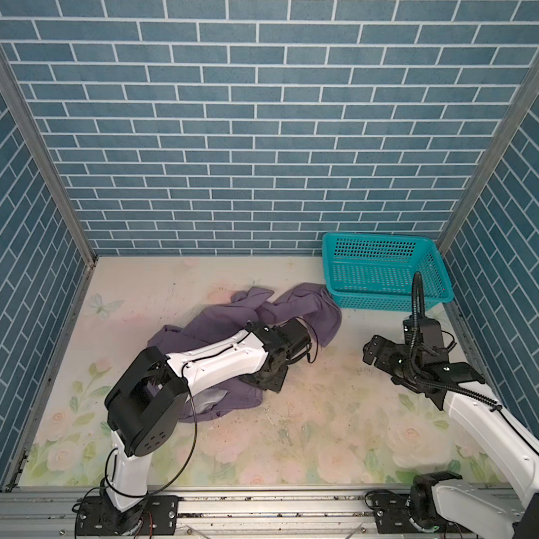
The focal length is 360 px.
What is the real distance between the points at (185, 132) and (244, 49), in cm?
24.4
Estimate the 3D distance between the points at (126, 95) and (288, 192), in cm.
49.1
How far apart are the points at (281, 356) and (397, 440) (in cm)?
41.8
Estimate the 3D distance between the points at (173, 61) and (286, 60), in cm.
25.1
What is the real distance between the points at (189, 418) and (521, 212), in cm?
94.7
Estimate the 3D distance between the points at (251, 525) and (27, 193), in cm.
94.3
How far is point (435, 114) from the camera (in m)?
0.91
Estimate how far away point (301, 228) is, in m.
1.19
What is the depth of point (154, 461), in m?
0.82
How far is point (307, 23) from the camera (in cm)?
75.2
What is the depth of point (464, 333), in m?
1.10
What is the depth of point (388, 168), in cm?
101.7
